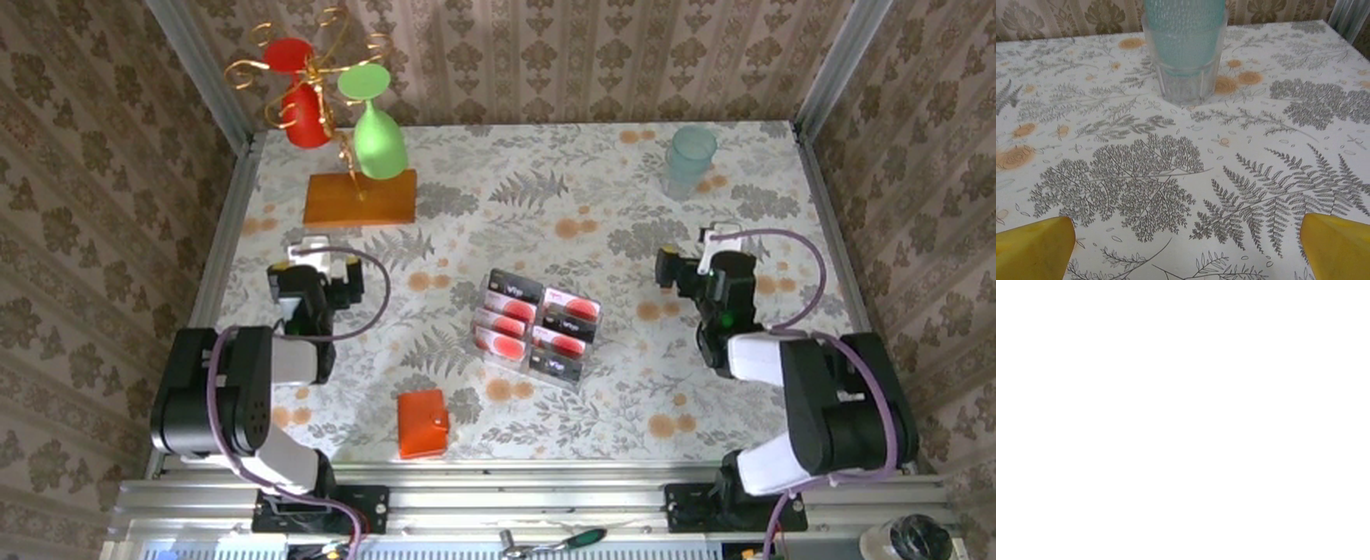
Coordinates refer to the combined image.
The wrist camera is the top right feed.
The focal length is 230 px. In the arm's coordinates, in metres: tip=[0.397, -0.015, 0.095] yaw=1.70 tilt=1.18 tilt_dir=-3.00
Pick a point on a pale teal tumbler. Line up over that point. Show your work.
Pale teal tumbler: at (1183, 49)
Where the gripper would land: (1192, 274)
Offset right in the picture ≈ -0.001 m
Offset up in the picture ≈ 0.164 m
Picture right, in the arm's axes = (cos(yaw), sin(yaw)) = (cos(1.70), sin(1.70)) = (-0.129, 0.992)
Picture up, in the arm's axes = (-sin(yaw), cos(yaw)) = (-0.992, -0.129)
Move = offset right · picture right + offset up · picture up = -0.001 · (-0.129, 0.992) + 0.164 · (-0.992, -0.129) = (-0.163, -0.022) m
New position = tip + move = (0.397, -0.015) + (-0.163, -0.022) = (0.234, -0.037) m
Length of the move = √((-0.163)² + (-0.022)²) = 0.164 m
Lined up to begin with (within 0.02 m)? 0.164 ≥ 0.02, so no
